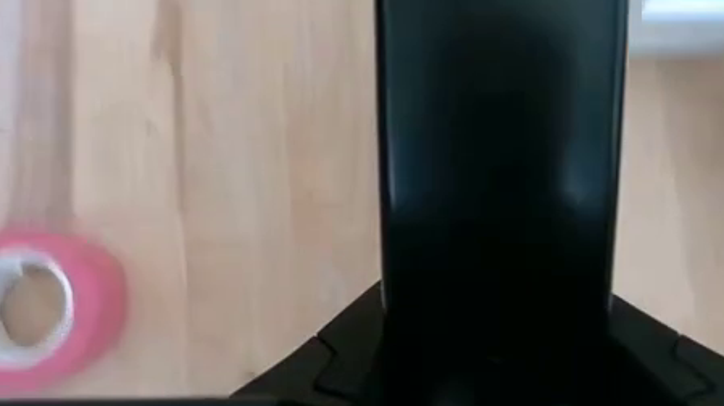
1. Work out how far the point at (336, 89) is from the camera's viewpoint. In centimetres, please. A rough figure will do. Format: JSON
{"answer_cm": 25}
2. Please determine how far apart the point at (165, 219) and the point at (174, 144) are. In centimetres, please. A rough figure will do. Format: JSON
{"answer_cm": 3}
3. From where this photo was taken, how far away is the point at (60, 131)? In centimetres, please. A rough figure will do. Format: JSON
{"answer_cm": 25}
